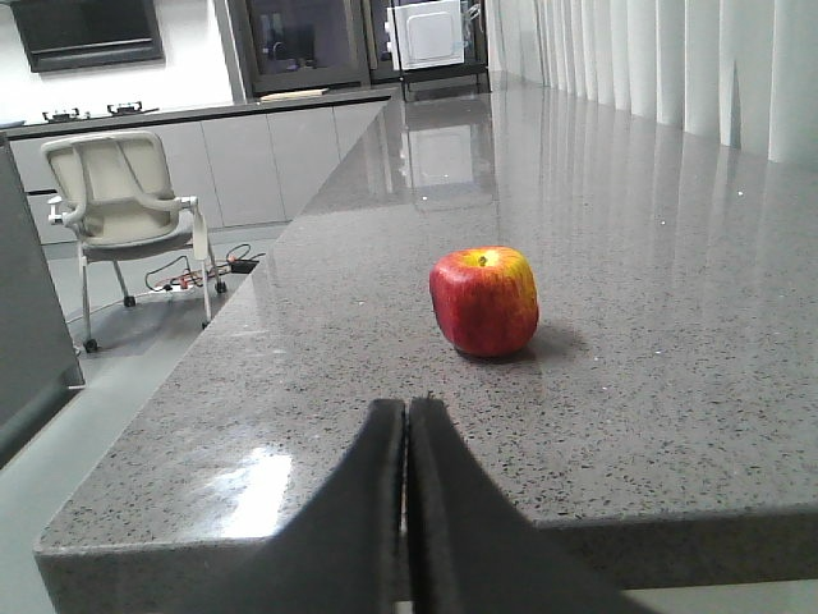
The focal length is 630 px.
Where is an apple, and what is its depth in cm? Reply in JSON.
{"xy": [481, 287], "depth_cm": 38.7}
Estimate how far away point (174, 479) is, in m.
0.332
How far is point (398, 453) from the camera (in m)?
0.099
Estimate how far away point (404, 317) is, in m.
0.497
